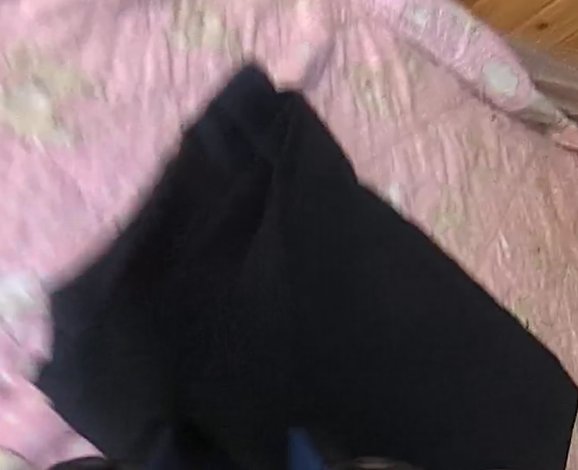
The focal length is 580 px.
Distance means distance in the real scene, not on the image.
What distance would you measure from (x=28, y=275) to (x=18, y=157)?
0.173 ft

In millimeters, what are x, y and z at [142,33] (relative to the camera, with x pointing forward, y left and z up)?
(310, 79, 115)

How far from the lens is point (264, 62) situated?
377 millimetres

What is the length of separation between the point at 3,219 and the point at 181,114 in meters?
0.12

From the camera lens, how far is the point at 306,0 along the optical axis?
45.9cm

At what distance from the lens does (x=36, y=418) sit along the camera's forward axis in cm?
17.6

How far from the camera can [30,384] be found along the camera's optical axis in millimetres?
180

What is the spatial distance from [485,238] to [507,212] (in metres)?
0.09

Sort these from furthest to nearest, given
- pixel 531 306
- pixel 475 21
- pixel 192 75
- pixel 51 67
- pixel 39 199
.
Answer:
pixel 475 21
pixel 531 306
pixel 192 75
pixel 51 67
pixel 39 199

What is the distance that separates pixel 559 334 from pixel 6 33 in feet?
1.71

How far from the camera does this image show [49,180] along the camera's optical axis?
225 mm

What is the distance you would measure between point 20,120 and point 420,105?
0.38 meters

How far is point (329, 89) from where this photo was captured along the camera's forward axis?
0.42 meters

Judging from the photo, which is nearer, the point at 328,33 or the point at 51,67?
the point at 51,67

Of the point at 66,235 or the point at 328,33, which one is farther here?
the point at 328,33

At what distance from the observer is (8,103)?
0.23m

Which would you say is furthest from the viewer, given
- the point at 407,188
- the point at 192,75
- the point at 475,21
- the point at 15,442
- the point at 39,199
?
the point at 475,21

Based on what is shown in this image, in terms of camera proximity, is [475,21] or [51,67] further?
[475,21]

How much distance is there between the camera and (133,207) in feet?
0.81

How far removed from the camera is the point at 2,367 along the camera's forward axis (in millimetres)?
177

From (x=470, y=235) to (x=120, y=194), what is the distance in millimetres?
318

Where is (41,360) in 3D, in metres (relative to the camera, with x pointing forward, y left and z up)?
(0.187, 0.086, -0.042)

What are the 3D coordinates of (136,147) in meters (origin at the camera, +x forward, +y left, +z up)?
(0.265, 0.070, 0.042)
